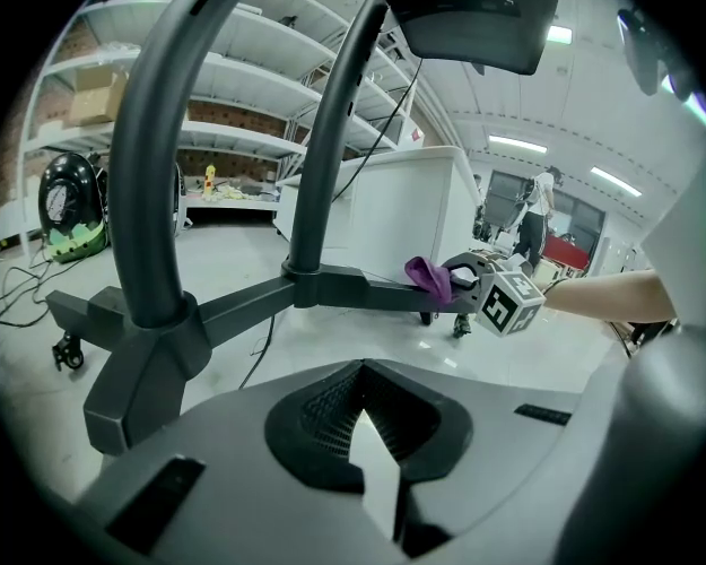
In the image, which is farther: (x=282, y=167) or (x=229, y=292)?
(x=282, y=167)

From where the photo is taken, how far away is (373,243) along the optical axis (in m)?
0.469

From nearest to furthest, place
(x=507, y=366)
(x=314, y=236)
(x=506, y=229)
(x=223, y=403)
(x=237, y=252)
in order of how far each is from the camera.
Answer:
(x=223, y=403), (x=314, y=236), (x=507, y=366), (x=237, y=252), (x=506, y=229)

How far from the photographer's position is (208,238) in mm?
680

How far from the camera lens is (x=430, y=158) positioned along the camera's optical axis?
317 millimetres

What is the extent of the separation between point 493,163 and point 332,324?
6.115m

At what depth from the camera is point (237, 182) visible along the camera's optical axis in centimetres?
102.4

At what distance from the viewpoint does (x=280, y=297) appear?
8.97 inches

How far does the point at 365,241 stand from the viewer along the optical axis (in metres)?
0.489

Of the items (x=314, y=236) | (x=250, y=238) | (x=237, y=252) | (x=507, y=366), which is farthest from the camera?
(x=250, y=238)

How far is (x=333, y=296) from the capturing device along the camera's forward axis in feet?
0.931

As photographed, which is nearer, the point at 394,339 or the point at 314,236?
the point at 314,236

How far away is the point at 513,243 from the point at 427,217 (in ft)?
16.200

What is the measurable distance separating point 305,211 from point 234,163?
64.50 inches

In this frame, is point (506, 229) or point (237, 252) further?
point (506, 229)

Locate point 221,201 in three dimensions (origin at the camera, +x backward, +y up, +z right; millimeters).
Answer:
(-799, 466, -767)

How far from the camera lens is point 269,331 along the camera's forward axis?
294 mm

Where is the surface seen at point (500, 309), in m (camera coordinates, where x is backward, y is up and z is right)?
(-0.192, -0.038, 0.207)

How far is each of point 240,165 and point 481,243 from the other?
5270mm

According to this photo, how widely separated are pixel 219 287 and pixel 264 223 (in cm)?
108.1

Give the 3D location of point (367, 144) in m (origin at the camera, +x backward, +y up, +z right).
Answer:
(-1.580, 1.546, 0.154)

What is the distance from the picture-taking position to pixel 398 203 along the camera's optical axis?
39.7 cm

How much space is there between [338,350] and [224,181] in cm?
171.1
